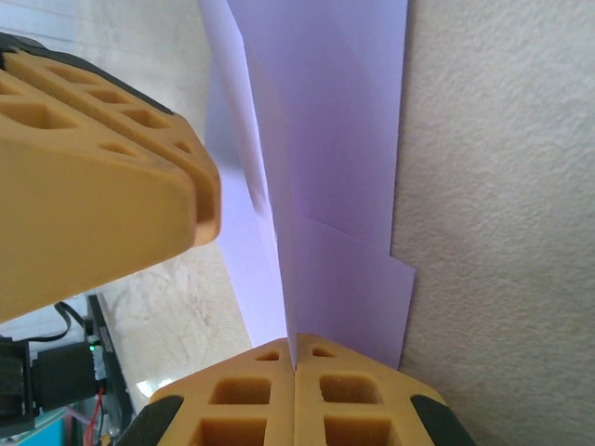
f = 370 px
Prompt: With depth held fixed, what translation aligns the gripper with the curled sheet at <319, 64> (meters)? Answer in a sentence.
Response: Aiming the tool tip at the curled sheet at <319, 64> without moving forward requires 0.005 meters right and 0.066 meters up.

Prompt: Tell me how much farther the gripper must advance to line up with the curled sheet at <319, 64>. In meters, please. Answer in a sentence.
Response: The fingertips would draw level with the curled sheet at <319, 64> after a forward move of 0.038 meters.

